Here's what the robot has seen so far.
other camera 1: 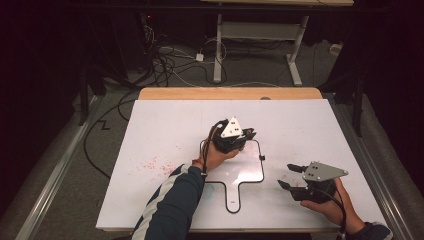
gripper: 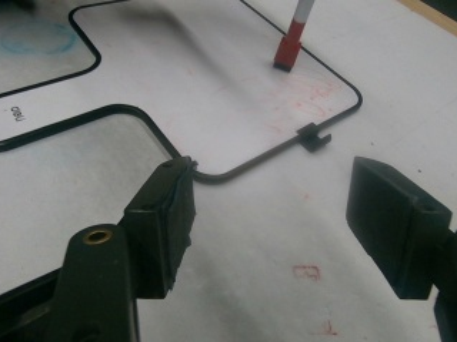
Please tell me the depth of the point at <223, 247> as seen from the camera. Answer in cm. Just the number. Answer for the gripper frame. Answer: 15.8
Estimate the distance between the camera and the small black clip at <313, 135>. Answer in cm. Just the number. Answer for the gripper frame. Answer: 21.0
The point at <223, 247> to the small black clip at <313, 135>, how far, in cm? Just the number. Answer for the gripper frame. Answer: 10.1
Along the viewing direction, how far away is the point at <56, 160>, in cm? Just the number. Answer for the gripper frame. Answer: 17.7
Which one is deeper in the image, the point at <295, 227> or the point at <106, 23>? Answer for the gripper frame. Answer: point at <106, 23>
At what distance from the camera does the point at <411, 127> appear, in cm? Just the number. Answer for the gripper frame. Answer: 23.6
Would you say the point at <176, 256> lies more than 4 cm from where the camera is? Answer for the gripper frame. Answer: yes
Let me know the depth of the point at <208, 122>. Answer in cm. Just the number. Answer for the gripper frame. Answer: 20.4
